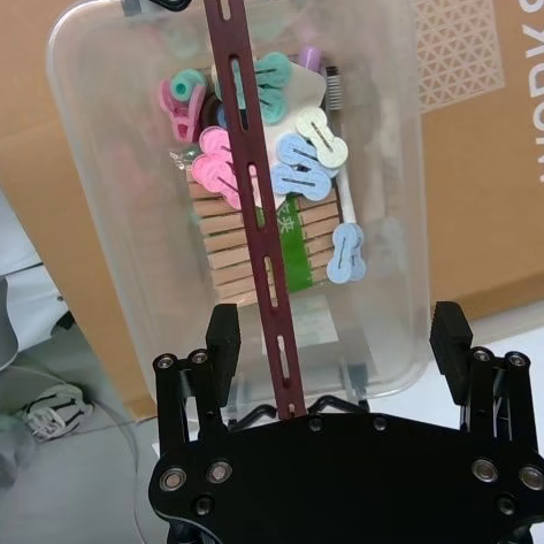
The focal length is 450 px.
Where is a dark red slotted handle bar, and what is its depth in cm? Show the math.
Position in the image: (229, 37)
Edge pixels: (241, 207), (274, 201)
Size in the image = √((274 − 241)² + (207 − 201)²) = 34 px
True size ≈ 1.7 cm
Distance from the camera = focal length × true size ÷ size in the image = 450 × 1.7 ÷ 34 = 22.5 cm
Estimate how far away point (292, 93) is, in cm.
34.8
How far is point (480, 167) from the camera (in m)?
0.418
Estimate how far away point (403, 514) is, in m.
0.100
